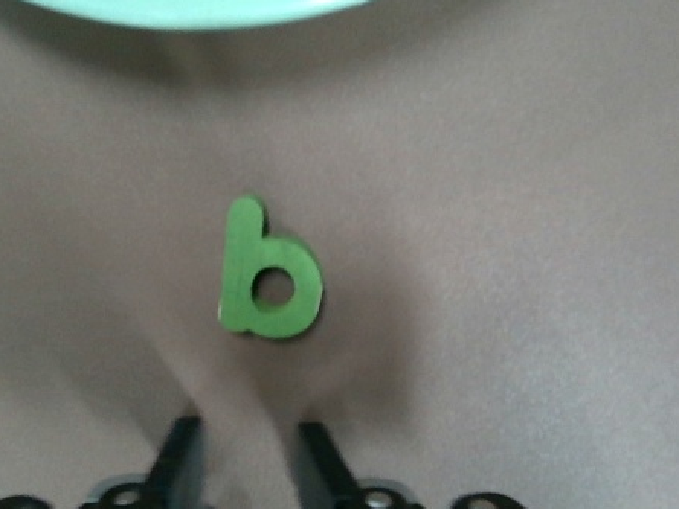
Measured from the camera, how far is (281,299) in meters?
0.146

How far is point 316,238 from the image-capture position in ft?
0.472

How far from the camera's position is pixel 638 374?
0.491ft

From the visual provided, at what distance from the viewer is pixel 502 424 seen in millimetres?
152

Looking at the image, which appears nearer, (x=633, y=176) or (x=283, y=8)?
(x=283, y=8)

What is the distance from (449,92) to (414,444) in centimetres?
8.8

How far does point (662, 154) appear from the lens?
0.139 m

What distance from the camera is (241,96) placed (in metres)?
0.137

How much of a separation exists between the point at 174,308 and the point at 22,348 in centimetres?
4.4

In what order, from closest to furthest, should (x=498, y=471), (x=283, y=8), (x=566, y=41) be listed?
(x=283, y=8) < (x=566, y=41) < (x=498, y=471)

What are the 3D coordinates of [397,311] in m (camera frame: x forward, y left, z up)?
(0.147, -0.014, -0.014)

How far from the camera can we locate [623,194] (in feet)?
0.463

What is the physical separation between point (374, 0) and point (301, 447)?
4.28 inches

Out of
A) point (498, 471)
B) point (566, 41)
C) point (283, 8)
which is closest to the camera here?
point (283, 8)

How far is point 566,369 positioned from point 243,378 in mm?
80

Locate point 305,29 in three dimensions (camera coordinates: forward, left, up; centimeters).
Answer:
(13.4, 0.8, 5.1)

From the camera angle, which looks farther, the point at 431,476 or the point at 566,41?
the point at 431,476

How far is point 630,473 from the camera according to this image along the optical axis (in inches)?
6.09

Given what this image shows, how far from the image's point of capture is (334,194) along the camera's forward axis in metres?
0.141

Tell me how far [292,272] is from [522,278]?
5.5 centimetres

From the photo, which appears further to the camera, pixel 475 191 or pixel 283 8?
pixel 475 191

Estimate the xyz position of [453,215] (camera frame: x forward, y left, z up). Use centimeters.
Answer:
(14.2, -2.7, 0.9)

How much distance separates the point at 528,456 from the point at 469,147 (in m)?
0.080
